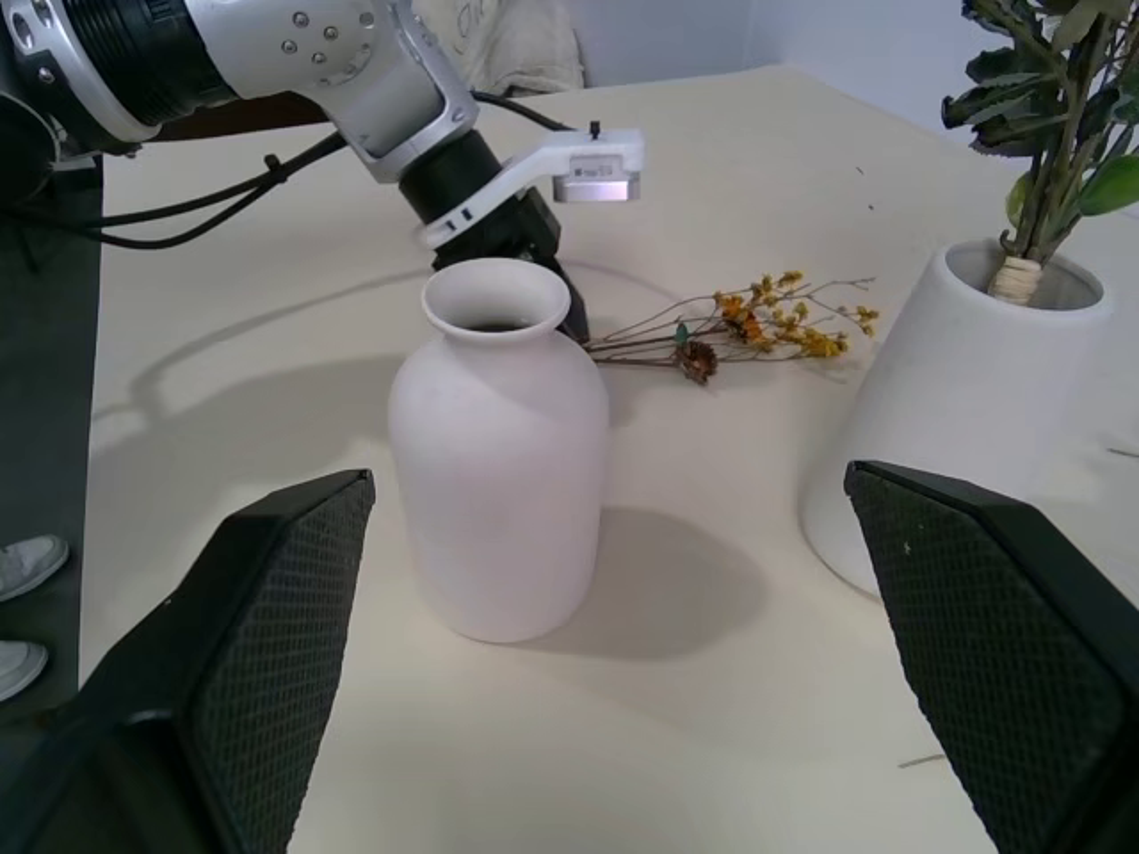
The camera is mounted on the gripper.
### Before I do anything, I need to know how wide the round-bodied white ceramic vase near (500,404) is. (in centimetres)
~6.8 centimeters.

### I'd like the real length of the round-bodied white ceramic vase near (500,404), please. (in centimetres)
~13.5 centimeters.

